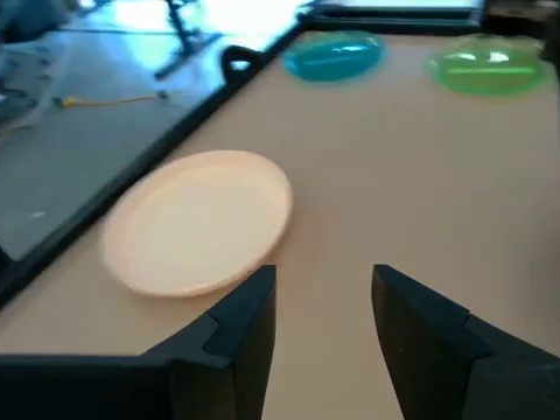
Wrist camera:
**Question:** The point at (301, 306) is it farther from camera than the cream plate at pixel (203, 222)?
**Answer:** no

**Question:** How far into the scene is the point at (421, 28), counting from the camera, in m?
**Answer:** 0.583 metres

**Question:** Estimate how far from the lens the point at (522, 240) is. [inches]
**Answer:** 11.7 inches

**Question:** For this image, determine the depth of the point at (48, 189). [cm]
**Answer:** 209.0 centimetres

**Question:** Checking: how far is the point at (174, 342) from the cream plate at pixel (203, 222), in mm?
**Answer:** 323 millimetres

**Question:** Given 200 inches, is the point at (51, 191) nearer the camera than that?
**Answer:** yes

